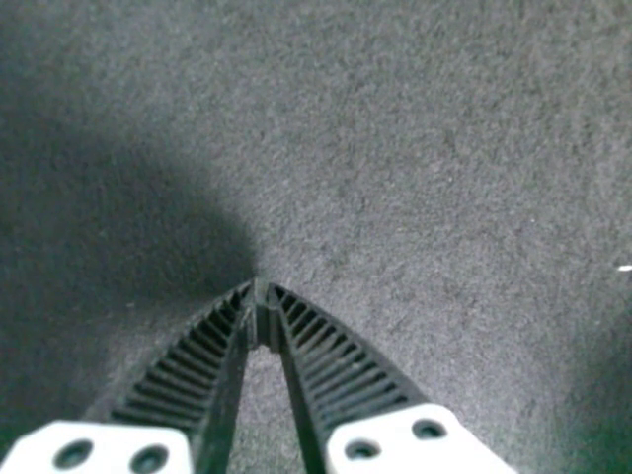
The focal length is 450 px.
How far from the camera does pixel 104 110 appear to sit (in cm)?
13.4

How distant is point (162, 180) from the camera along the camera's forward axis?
0.451 ft

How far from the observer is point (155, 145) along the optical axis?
137 millimetres

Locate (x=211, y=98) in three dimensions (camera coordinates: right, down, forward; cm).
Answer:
(-2.9, -4.0, 13.9)

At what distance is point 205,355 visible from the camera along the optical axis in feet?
0.314

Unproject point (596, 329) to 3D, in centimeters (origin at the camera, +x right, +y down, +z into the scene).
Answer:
(10.1, 3.5, 15.6)

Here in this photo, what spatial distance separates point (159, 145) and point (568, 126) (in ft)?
0.445

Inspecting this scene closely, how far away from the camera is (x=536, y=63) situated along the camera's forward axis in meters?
0.154

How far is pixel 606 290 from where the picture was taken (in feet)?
0.509

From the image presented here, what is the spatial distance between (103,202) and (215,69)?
53 millimetres

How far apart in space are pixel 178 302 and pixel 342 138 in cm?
7.3

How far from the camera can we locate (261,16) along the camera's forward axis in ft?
0.452

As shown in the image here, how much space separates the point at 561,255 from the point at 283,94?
109 millimetres

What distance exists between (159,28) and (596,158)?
0.150 metres

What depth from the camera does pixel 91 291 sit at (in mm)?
136

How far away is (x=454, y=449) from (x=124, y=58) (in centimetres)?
13.3

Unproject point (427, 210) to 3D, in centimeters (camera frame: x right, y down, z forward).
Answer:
(4.1, -0.6, 15.1)

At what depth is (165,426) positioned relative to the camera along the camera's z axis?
8.1 centimetres
